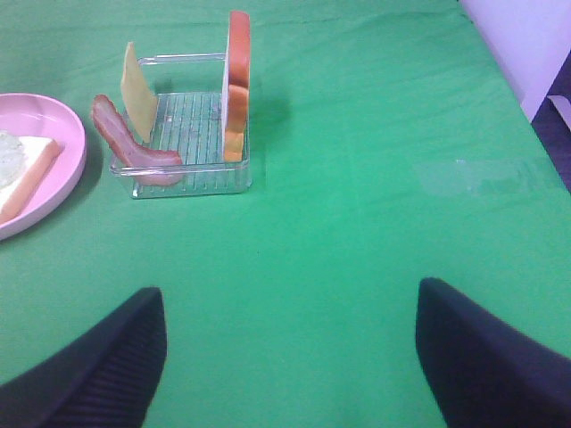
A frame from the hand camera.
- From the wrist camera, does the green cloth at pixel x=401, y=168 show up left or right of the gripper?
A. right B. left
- A.
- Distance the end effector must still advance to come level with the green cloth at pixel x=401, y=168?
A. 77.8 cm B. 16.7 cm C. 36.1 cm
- C.
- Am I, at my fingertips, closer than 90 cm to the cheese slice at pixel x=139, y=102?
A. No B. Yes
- B.
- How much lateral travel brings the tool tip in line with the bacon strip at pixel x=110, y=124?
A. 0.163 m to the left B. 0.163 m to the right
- A.
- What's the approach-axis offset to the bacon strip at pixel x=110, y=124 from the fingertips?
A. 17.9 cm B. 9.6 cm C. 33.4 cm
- C.
